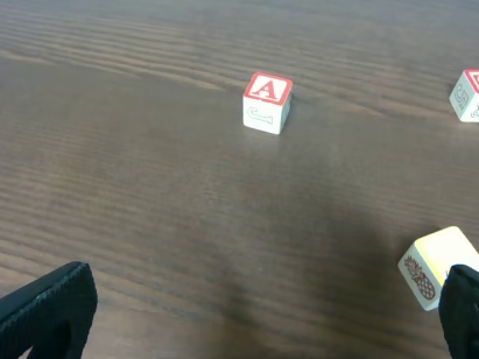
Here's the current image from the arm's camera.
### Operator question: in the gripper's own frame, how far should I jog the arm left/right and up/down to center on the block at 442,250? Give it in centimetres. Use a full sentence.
Aligning the claw with the block at 442,250 in the gripper's frame takes 9.5 centimetres right and 6.3 centimetres down.

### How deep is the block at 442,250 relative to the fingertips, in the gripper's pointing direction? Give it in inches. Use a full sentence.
The approach depth from the fingertips to the block at 442,250 is about 3.3 inches.

